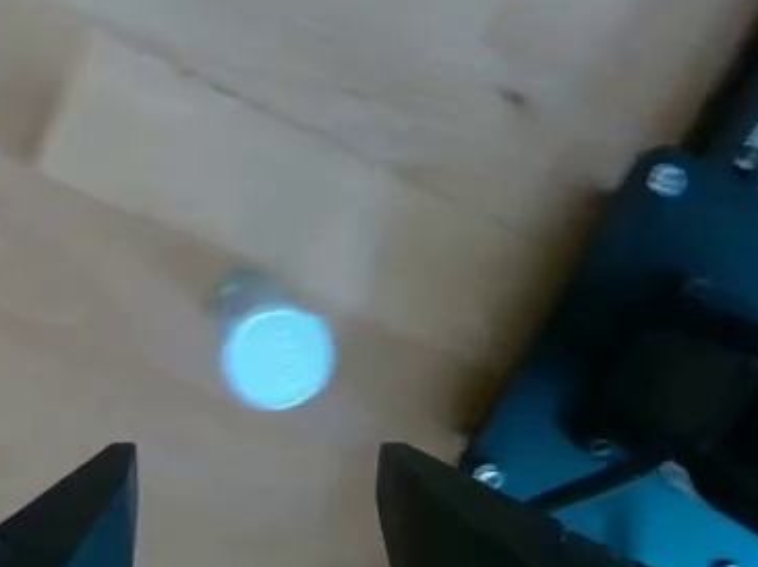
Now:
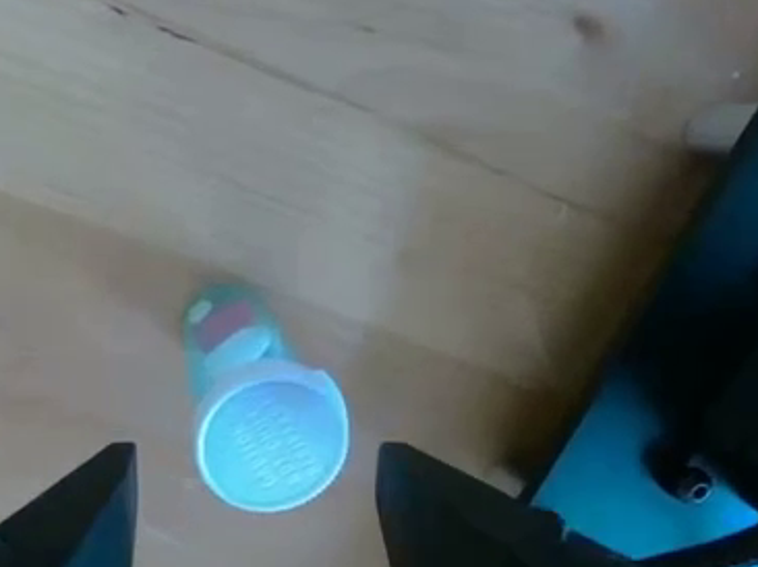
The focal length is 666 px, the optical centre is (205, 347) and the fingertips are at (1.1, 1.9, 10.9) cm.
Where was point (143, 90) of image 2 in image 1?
[197, 128]
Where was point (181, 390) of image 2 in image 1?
[208, 345]
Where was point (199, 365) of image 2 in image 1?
[227, 326]
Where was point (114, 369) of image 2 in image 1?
[159, 330]
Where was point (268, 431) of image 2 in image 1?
[280, 344]
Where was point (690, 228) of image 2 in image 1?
[587, 244]
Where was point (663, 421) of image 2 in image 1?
[572, 390]
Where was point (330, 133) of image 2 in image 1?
[328, 167]
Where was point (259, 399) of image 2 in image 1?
[276, 323]
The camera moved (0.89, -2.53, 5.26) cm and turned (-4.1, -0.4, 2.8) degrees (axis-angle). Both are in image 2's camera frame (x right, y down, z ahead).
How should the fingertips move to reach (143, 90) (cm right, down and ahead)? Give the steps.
Match in image 1: (197, 128)
Lens distortion: small
Without the rotation = (197, 128) rotated by (4.1, 0.4, -2.8) degrees = (189, 74)
Disparity in x = 189 − 143 = 46 px
Pixels from centre = 189 − 205 = -16 px
Depth = (focal length × move right − pixels from centre × move ahead) / disparity = (666 × 0.89 − (-16) × 5.26) / 46 = (592.74 − (-84.16)) / 46 = 676.9 / 46 = 14.7 cm
Right of the camera = (x − centre x) × depth / focal length = (143 − 205) × 14.7 / 666 = -1.4 cm
Down from the camera = (y − centre y) × depth / focal length = (90 − 347) × 14.7 / 666 = -5.7 cm
From the fingertips = (right, down, depth) − fingertips = (-1.4, -5.7, 14.7) − (1.1, 1.9, 10.9) = (-2.5, -7.6, 3.8) cm
Between the fingers? no
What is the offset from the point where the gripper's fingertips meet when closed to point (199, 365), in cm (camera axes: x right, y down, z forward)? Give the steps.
Match in image 1: (227, 326)
Lens distortion: small
Without the rotation = (227, 326) rotated by (4.1, 0.4, -2.8) degrees = (230, 277)
Disparity in y = 277 − 365 = -88 px
Pixels from centre = 277 − 347 = -70 px
Depth = (focal length × move down − pixels from centre × move ahead) / disparity = (666 × (-2.53) − (-70) × 5.26) / (-88) = (-1684.98 − (-368.2)) / (-88) = -1316.78 / (-88) = 15.0 cm
Right of the camera = (x − centre x) × depth / focal length = (199 − 205) × 15.0 / 666 = -0.1 cm
Down from the camera = (y − centre y) × depth / focal length = (365 − 347) × 15.0 / 666 = 0.4 cm
From the fingertips = (right, down, depth) − fingertips = (-0.1, 0.4, 15.0) − (1.1, 1.9, 10.9) = (-1.2, -1.5, 4.1) cm
Between the fingers? no
